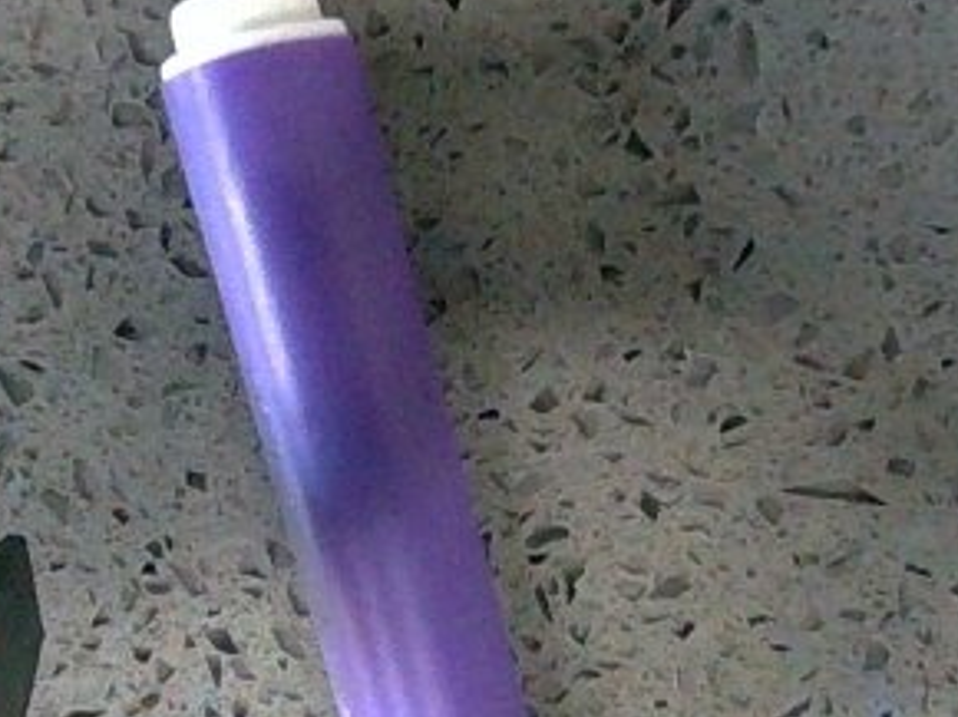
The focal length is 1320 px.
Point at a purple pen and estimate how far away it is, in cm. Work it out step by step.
Pixel: (265, 77)
Edge pixels: (304, 570), (475, 522)
Apparent size = √((475 − 304)² + (570 − 522)²) = 178 px
True size ≈ 1.4 cm
Distance from the camera = focal length × true size ÷ apparent size = 1320 × 1.4 ÷ 178 = 10.4 cm
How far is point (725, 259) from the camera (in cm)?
11.2
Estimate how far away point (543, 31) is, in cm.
11.0
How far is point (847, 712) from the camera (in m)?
0.116
